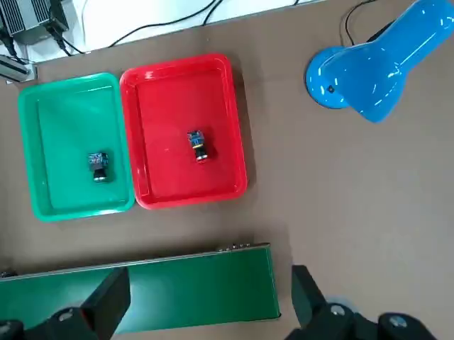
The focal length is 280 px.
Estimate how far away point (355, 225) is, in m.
0.624
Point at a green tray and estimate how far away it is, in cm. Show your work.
Position in the image: (72, 117)
Edges: (66, 80), (84, 216)
Size in the image = √((84 − 66)² + (216 − 80)²) = 137 px
Real size ≈ 32.7 cm
Depth = focal length × real size ÷ size in the image = 280 × 32.7 ÷ 137 = 66.8 cm
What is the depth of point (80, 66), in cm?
67.9
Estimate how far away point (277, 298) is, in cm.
58.0
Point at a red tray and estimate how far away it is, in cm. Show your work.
Position in the image: (174, 98)
Edges: (173, 61), (193, 203)
Size in the image = √((193 − 173)² + (203 − 61)²) = 143 px
Real size ≈ 32.7 cm
Depth = focal length × real size ÷ size in the image = 280 × 32.7 ÷ 143 = 64.0 cm
